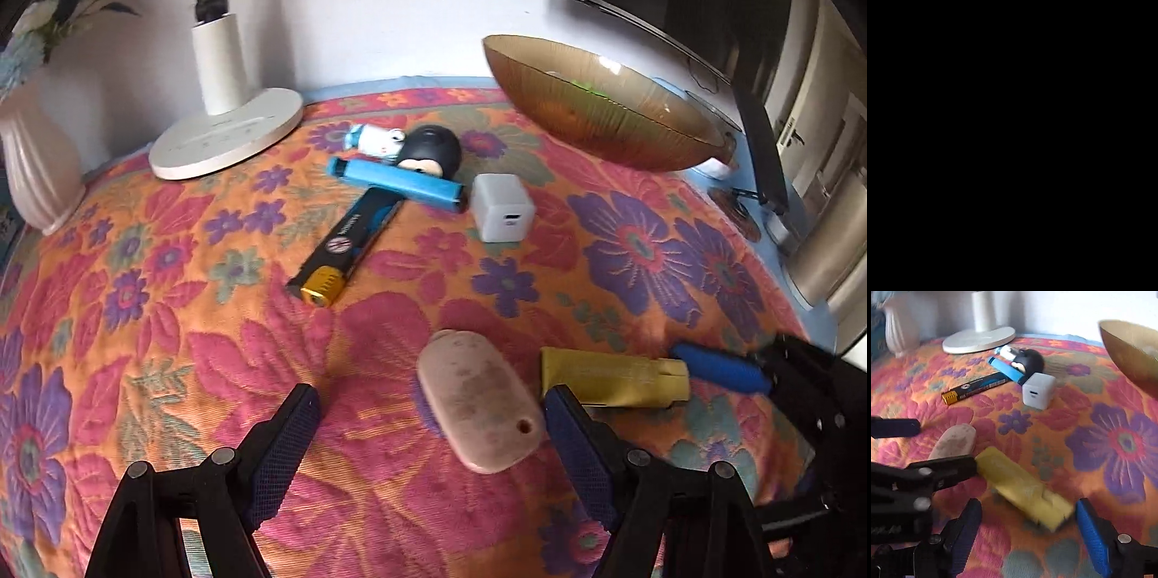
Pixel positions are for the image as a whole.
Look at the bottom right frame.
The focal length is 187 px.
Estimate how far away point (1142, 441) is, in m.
0.156
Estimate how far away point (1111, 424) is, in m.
0.170
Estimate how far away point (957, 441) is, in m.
0.144
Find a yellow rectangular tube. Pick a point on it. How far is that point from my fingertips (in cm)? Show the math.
Where the fingertips would meet: at (1028, 505), depth ≈ 12.9 cm
Yellow rectangular tube: at (1021, 484), depth ≈ 11.8 cm
Ahead = object depth − fingertip depth = 11.8 − 12.9 = -1.1 cm
Right of the fingertips ≈ -0.4 cm
Down from the fingertips ≈ -1.7 cm
Total distance = √(ahead² + right² + down²) = √((-1.1)² + (-0.4)² + (-1.7)²) = 2.1 cm
